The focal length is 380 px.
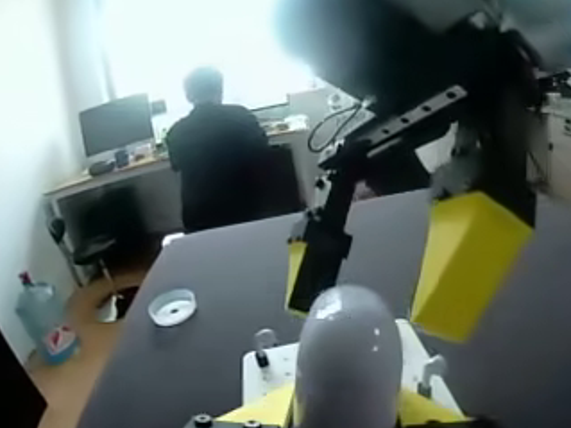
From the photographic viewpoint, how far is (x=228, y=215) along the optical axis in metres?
1.710

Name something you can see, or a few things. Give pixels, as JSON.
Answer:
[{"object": "case", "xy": [346, 380]}]

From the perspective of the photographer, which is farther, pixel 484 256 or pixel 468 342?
pixel 468 342

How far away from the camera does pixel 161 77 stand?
261.4 cm

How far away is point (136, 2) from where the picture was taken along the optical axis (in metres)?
2.402

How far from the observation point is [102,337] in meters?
1.751

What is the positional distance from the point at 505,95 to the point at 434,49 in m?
0.041

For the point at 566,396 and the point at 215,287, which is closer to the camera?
the point at 566,396

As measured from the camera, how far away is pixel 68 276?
229.3cm

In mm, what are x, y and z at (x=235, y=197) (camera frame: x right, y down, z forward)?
(-226, -74, 1690)

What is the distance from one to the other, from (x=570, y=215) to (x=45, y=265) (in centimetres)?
257.9

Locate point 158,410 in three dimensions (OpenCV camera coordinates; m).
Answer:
(-0.119, 0.169, 0.288)

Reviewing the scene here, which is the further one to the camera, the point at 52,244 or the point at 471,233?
the point at 52,244

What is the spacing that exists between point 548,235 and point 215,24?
2637 millimetres

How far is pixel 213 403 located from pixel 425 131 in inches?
10.50

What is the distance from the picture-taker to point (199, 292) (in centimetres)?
47.9

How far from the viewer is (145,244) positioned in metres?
2.654

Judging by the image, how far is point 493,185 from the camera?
0.288ft
